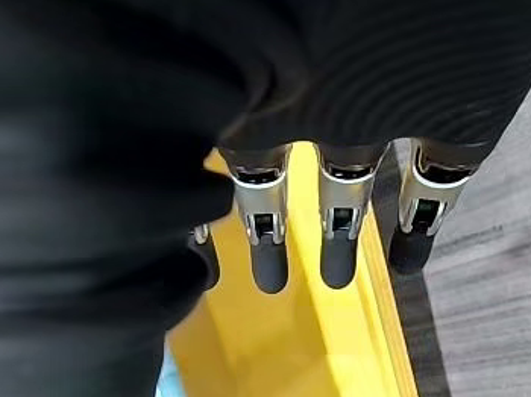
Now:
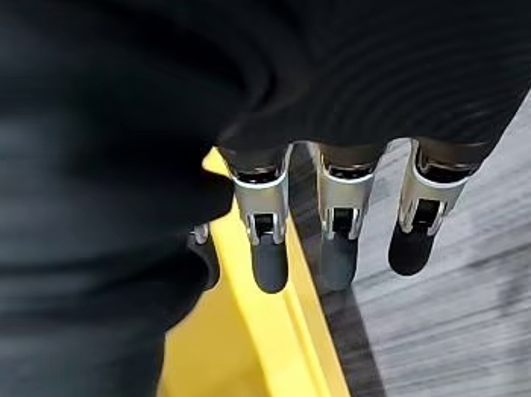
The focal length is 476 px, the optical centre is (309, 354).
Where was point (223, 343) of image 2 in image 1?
[283, 306]
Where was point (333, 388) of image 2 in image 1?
[396, 360]
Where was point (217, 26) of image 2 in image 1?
on the gripper
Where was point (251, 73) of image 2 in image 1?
on the gripper
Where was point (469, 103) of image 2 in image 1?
on the gripper
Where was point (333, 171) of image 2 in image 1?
on the gripper
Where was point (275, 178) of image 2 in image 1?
on the gripper
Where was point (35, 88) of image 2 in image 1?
on the gripper
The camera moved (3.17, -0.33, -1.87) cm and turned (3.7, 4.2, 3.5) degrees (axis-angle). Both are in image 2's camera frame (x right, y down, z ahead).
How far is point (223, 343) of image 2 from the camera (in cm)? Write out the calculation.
In image 1: (283, 306)
Lens distortion: small
Without the rotation = (283, 306) rotated by (-3.7, -4.2, -3.5) degrees = (246, 339)
Parallax in x = 246 - 223 = 23 px
Pixels from centre = 246 - 309 = -63 px
Depth = (focal length × move right - pixels from centre × move ahead) / parallax = (476 × 3.17 - (-63) × (-1.87)) / 23 = (1508.92 - 117.81) / 23 = 1391.11 / 23 = 60.5 cm
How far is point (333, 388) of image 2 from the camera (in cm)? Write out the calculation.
In image 1: (396, 360)
Lens distortion: small
Without the rotation = (396, 360) rotated by (-3.7, -4.2, -3.5) degrees = (362, 386)
Parallax in x = 362 - 333 = 29 px
Pixels from centre = 362 - 309 = 53 px
Depth = (focal length × move right - pixels from centre × move ahead) / parallax = (476 × 3.17 - 53 × (-1.87)) / 29 = (1508.92 - (-99.11)) / 29 = 1608.03 / 29 = 55.4 cm
